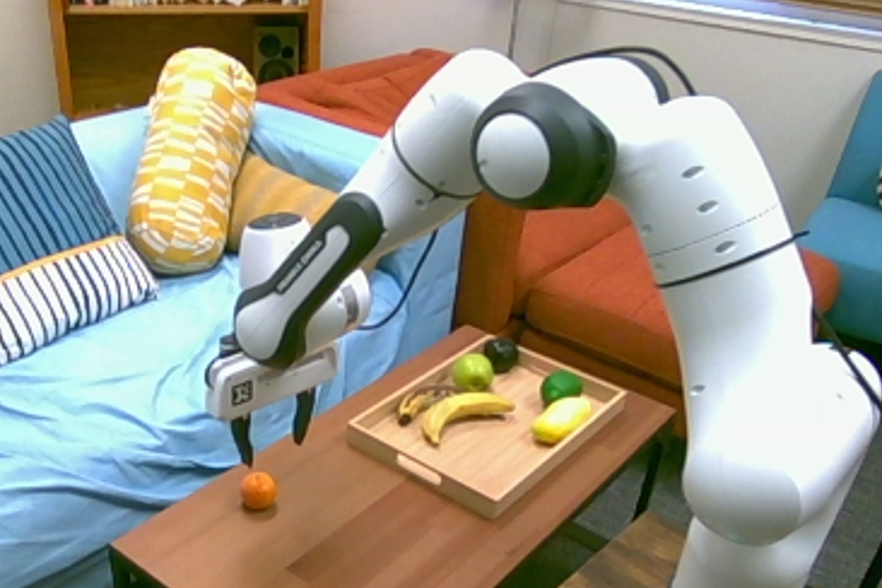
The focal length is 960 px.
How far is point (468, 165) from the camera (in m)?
0.896
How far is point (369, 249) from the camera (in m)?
0.966
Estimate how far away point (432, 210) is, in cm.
94.4
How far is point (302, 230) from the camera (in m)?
1.147
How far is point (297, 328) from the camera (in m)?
1.047
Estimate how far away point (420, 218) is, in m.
0.950
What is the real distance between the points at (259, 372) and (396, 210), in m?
0.361
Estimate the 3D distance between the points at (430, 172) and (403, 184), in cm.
3.2
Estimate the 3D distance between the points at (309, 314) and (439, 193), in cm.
19.5
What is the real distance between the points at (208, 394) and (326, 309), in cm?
22.6
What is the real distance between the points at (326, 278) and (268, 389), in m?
0.301
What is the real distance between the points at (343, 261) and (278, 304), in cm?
10.2
